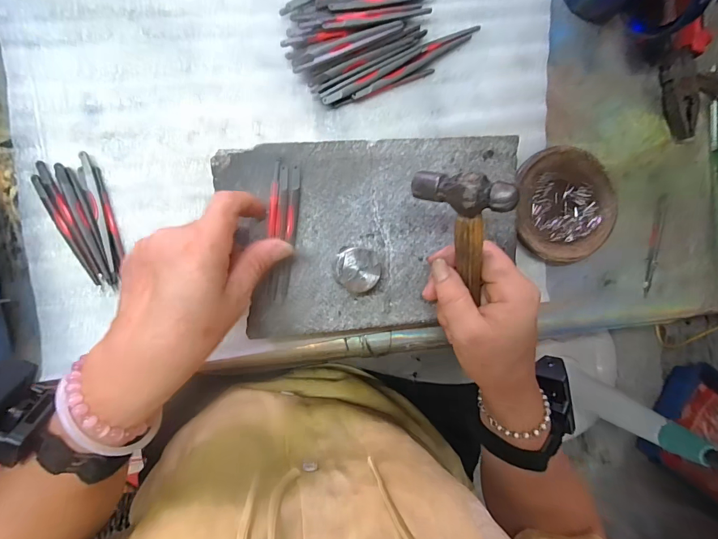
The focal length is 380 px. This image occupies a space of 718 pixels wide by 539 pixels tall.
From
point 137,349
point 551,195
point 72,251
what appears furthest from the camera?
point 551,195

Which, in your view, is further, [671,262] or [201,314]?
[671,262]

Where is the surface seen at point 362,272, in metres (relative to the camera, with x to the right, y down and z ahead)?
(0.003, 0.002, 0.287)

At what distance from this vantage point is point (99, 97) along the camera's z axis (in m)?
0.32

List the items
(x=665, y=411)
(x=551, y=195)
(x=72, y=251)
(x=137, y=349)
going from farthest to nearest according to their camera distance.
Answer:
(x=665, y=411), (x=551, y=195), (x=72, y=251), (x=137, y=349)

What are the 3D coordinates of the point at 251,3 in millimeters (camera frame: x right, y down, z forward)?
(-96, -237, 336)

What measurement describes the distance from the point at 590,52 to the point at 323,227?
1.125ft

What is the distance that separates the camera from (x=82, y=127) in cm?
32.1

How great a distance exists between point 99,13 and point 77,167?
13.0 cm

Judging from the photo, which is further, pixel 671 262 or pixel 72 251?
pixel 671 262

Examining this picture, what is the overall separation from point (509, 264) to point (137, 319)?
0.23 metres

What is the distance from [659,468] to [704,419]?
207 mm

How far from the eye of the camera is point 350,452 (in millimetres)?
302

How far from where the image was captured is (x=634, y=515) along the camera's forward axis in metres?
0.95

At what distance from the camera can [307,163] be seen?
0.29m

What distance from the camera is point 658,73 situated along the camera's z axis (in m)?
0.40

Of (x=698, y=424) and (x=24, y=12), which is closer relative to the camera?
(x=24, y=12)

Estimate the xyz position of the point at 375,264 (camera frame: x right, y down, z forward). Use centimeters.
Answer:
(1.3, -0.4, 29.1)

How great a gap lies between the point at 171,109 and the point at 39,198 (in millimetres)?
134

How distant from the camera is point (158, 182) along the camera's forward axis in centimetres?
33.2

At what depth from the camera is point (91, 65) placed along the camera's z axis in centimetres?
32.0

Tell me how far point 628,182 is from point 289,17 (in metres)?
0.38

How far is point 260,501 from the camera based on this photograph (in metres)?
0.24
